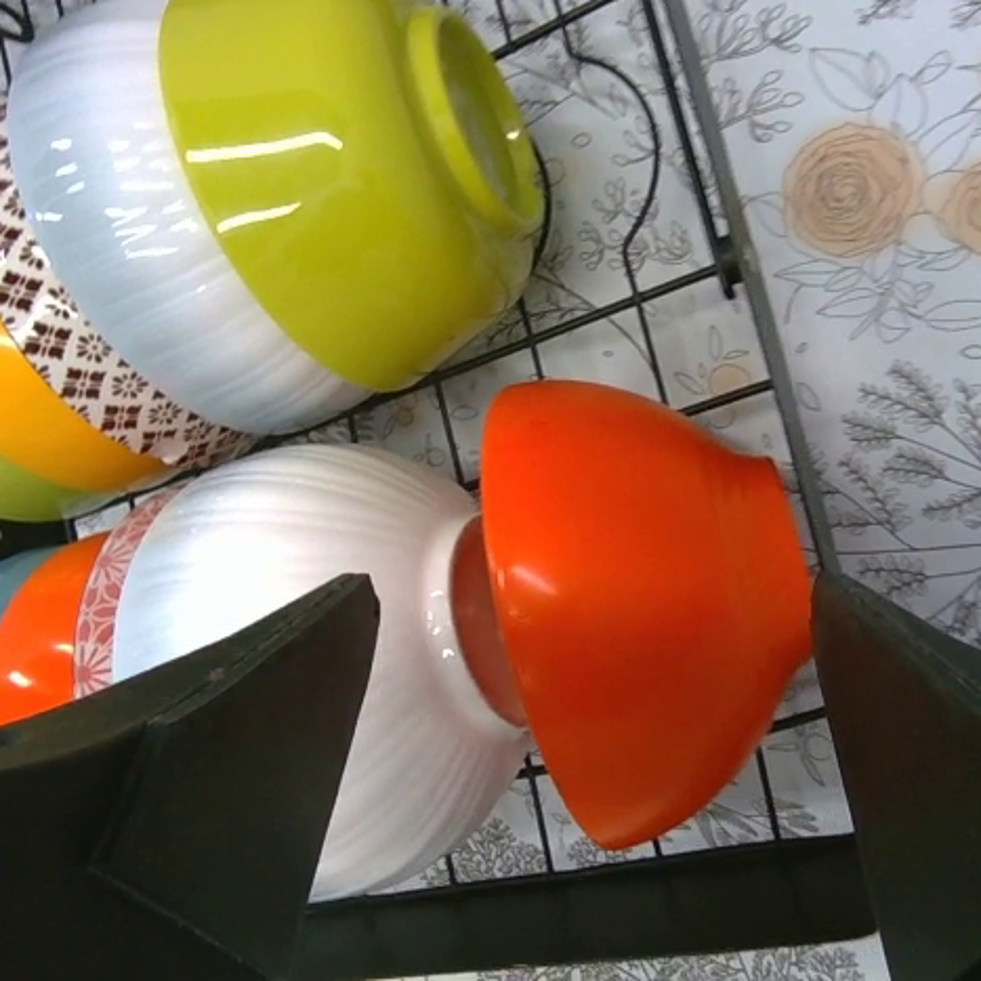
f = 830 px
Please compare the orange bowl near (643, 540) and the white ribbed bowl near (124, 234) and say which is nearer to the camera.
the orange bowl

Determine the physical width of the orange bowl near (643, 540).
6.2 centimetres

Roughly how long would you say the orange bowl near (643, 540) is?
9.1 centimetres

